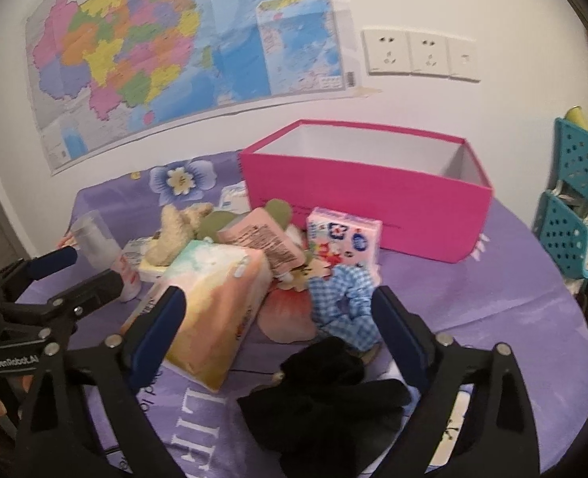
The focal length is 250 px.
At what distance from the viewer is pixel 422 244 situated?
23.5cm

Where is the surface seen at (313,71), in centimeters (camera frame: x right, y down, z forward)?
(3.9, -28.8, 35.2)

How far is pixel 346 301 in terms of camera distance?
0.656 feet

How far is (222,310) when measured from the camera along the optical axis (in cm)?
17.3

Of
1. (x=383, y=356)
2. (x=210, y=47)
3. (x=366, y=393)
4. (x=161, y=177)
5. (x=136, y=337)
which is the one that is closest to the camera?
(x=136, y=337)

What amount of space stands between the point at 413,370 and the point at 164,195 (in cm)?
53.8

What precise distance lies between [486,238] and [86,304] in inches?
15.47

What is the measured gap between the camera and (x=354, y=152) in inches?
15.02

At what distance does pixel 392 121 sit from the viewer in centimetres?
39.4

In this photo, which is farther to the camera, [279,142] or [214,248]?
[279,142]

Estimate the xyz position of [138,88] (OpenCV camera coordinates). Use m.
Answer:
(-0.325, -0.314, 0.364)

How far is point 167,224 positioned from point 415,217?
25.5cm

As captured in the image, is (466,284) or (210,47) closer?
(466,284)

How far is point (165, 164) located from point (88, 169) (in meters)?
0.29

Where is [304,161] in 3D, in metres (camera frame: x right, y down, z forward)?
(0.011, -0.079, 0.241)

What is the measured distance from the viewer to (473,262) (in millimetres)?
223

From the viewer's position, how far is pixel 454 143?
0.29 meters

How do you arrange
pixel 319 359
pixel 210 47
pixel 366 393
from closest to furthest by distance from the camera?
pixel 366 393 < pixel 319 359 < pixel 210 47

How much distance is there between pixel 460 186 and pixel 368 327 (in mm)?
145

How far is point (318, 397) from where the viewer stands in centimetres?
12.3

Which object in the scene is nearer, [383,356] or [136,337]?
[136,337]

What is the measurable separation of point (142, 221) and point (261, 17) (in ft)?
1.44

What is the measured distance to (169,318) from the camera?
86 mm
